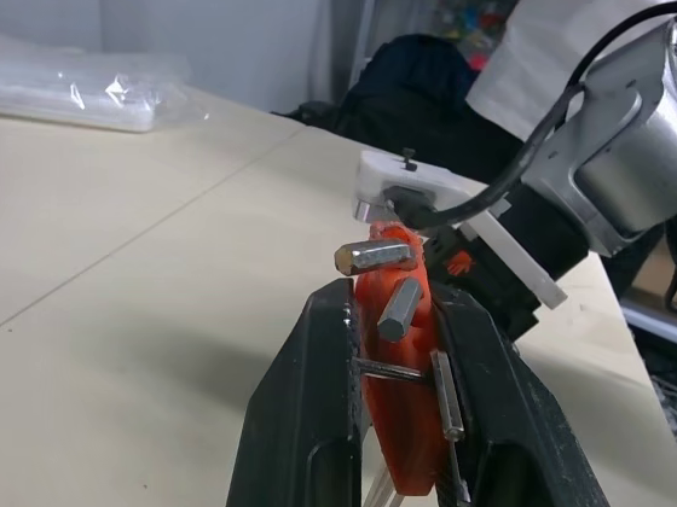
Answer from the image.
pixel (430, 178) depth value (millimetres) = 192
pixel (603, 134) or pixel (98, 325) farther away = pixel (98, 325)
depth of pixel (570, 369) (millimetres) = 338
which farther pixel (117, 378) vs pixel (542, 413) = pixel (117, 378)
